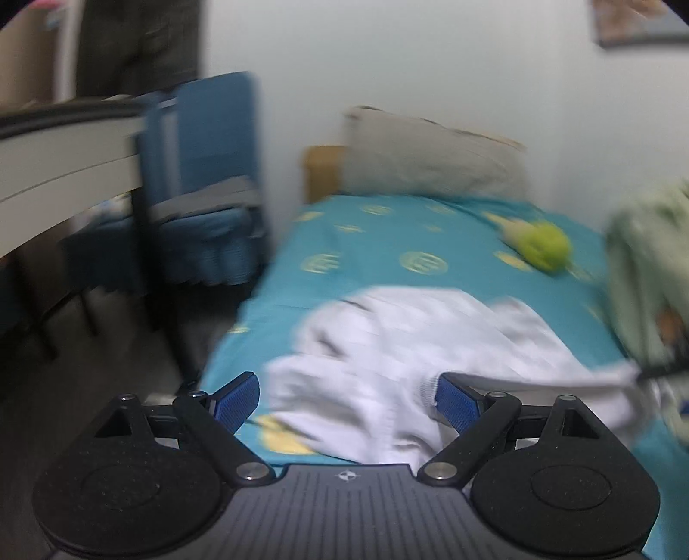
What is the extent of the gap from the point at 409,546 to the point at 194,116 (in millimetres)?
1388

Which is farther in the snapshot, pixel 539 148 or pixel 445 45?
pixel 539 148

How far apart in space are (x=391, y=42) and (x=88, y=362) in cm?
167.7

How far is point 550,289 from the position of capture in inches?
20.14

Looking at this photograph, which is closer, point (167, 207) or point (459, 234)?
point (459, 234)

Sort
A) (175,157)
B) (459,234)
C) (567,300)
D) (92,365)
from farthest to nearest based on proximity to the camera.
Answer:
(175,157)
(92,365)
(459,234)
(567,300)

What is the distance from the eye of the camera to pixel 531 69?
92.8cm

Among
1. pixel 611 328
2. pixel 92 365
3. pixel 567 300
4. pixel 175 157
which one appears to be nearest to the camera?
pixel 611 328

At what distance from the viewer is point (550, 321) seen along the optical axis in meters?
0.41

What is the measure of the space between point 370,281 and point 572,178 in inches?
46.25

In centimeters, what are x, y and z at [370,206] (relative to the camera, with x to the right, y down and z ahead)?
(6.5, -27.4, 91.1)

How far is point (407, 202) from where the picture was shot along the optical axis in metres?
0.95

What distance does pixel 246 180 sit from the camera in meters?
1.10

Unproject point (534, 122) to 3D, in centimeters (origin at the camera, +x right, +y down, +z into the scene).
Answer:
(80.1, -76.8, 104.9)

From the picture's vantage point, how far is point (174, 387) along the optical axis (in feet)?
2.75

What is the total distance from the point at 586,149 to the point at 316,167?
3.570ft

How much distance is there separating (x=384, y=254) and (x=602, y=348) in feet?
1.38

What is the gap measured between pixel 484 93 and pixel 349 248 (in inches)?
38.96

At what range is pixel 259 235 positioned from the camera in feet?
3.30

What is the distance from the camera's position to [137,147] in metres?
0.52

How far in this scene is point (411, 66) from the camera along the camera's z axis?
97.7 cm

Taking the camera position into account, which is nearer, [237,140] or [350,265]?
[350,265]

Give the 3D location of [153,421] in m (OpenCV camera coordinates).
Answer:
(-0.060, 0.037, 0.081)
